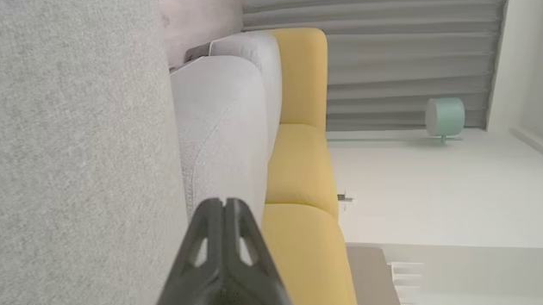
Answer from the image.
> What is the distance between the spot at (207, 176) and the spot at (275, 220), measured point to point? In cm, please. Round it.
103 cm
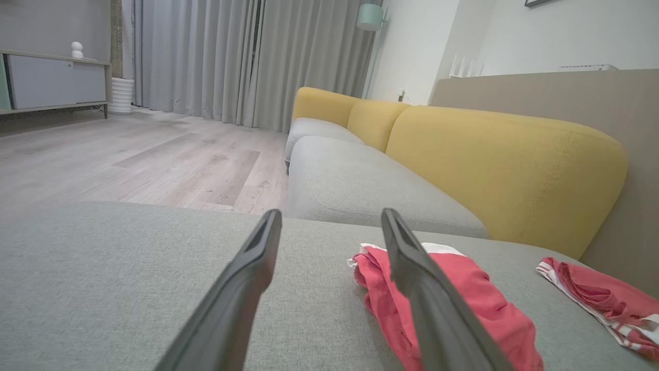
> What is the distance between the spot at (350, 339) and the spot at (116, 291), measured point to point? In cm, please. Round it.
22 cm
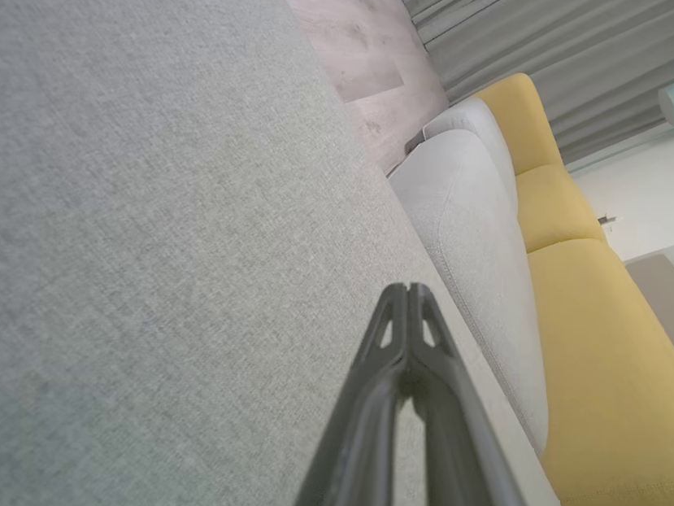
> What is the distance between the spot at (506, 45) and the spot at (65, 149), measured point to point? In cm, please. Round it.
362 cm
